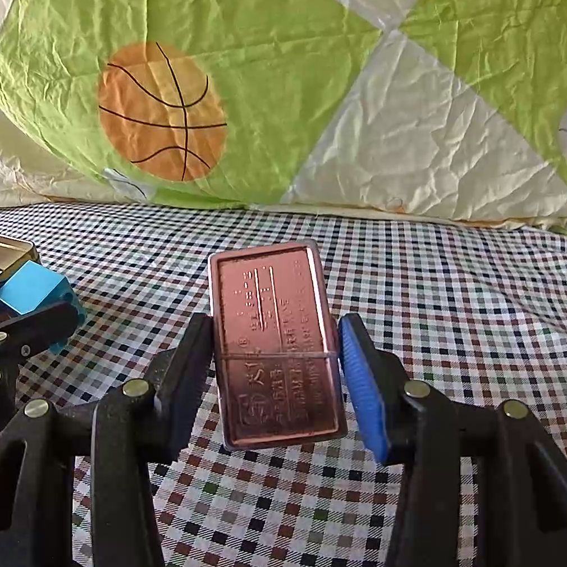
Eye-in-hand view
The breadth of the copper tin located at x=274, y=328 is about 41 mm.
